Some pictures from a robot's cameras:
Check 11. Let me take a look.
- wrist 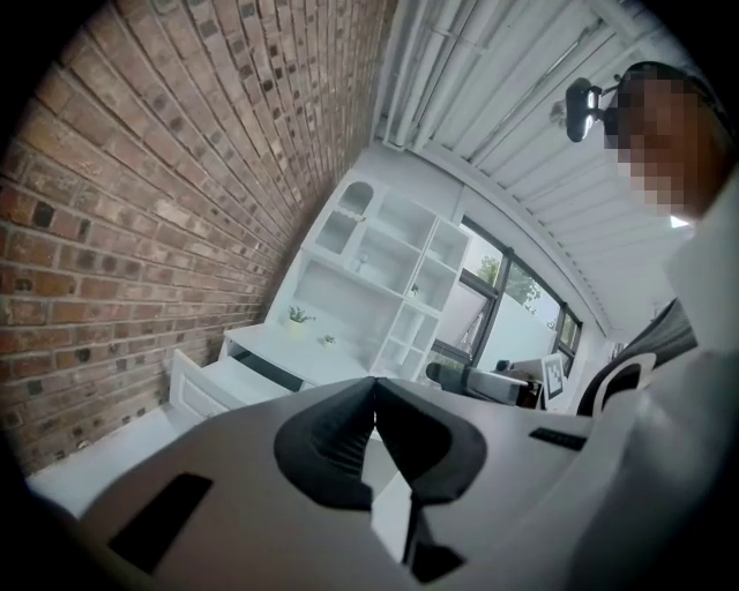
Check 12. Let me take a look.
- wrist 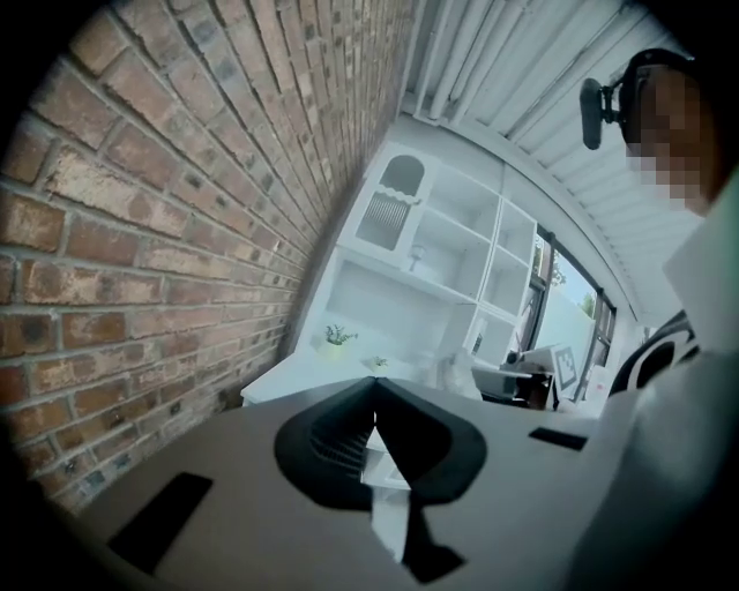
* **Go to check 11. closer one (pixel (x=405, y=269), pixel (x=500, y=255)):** Pixel (x=405, y=269).
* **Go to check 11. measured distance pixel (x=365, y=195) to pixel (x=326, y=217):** 30 cm.
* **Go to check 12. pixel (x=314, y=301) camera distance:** 72 cm.
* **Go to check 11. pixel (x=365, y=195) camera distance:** 105 cm.
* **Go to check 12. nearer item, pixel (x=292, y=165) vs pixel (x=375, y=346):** Pixel (x=292, y=165).
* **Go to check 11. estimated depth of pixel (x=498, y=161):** 122 cm.
